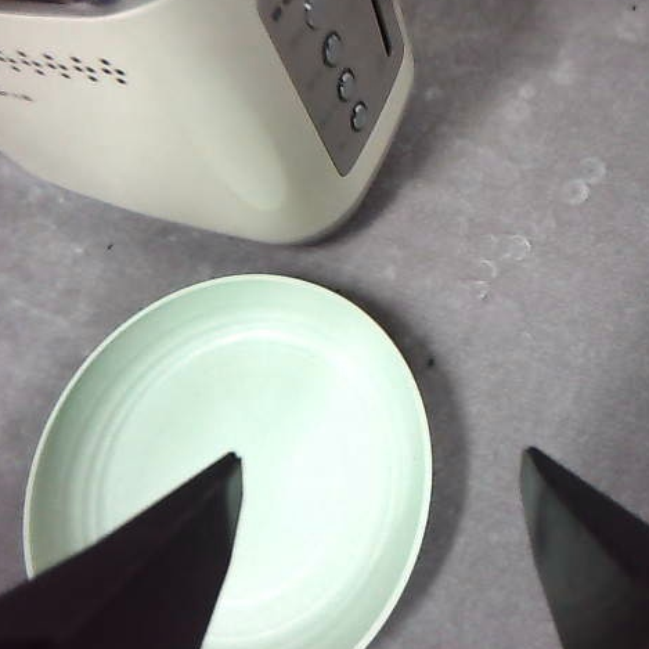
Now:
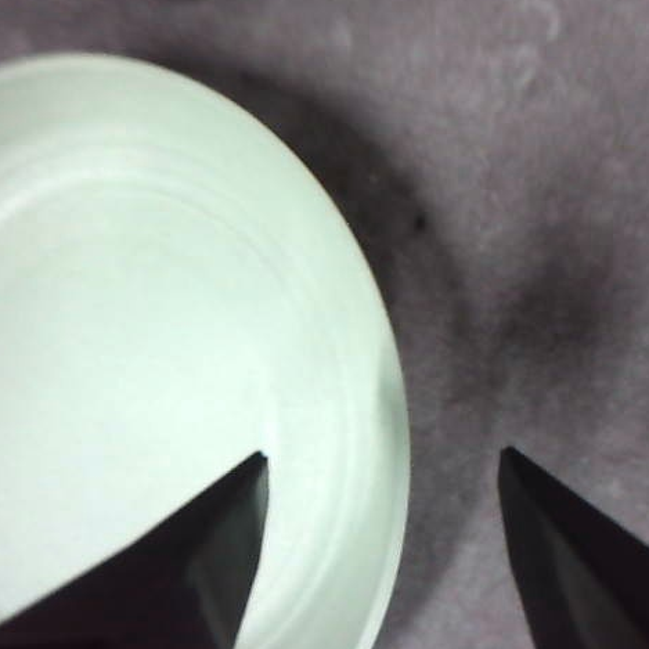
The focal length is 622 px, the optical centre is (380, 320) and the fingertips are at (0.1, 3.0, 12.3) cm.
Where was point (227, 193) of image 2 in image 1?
[325, 341]
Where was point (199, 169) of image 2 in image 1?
[311, 330]
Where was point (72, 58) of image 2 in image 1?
[239, 276]
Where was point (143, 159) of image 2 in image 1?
[277, 328]
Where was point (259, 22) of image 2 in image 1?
[346, 265]
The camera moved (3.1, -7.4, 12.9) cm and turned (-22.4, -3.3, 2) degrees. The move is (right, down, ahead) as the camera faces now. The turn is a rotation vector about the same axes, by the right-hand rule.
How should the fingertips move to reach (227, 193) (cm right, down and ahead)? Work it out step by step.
Same point in image 1: (325, 341)
Lens distortion: small
Corrected for the turn = (325, 341) rotated by (22.4, 3.3, -2) degrees = (355, 90)
Parallax in x = 355 - 227 = 128 px
Pixels from centre = 355 - 380 = -25 px
Depth = (focal length × move right - pixels from centre × move ahead) / parallax = (622 × 3.1 - (-25) × 12.9) / 128 = (1928.2 - (-322.5)) / 128 = 2250.7 / 128 = 17.6 cm
Right of the camera = (x - centre x) × depth / focal length = (227 - 380) × 17.6 / 622 = -4.3 cm
Down from the camera = (y - centre y) × depth / focal length = (193 - 320) × 17.6 / 622 = -3.6 cm
Offset = (right, down, depth) - fingertips = (-4.3, -3.6, 17.6) - (0.1, 3.0, 12.3) = (-4.4, -6.6, 5.3) cm
Between the fingers? no
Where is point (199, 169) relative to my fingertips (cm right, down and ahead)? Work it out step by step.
Same point in image 1: (311, 330)
Lens distortion: small
Corrected for the turn = (311, 330) rotated by (22.4, 3.3, -2) degrees = (340, 78)
Parallax in x = 340 - 199 = 141 px
Pixels from centre = 340 - 380 = -40 px
Depth = (focal length × move right - pixels from centre × move ahead) / parallax = (622 × 3.1 - (-40) × 12.9) / 141 = (1928.2 - (-516)) / 141 = 2444.2 / 141 = 17.3 cm
Right of the camera = (x - centre x) × depth / focal length = (199 - 380) × 17.3 / 622 = -5.0 cm
Down from the camera = (y - centre y) × depth / focal length = (169 - 320) × 17.3 / 622 = -4.2 cm
Offset = (right, down, depth) - fingertips = (-5.0, -4.2, 17.3) - (0.1, 3.0, 12.3) = (-5.1, -7.2, 5.0) cm
Between the fingers? no
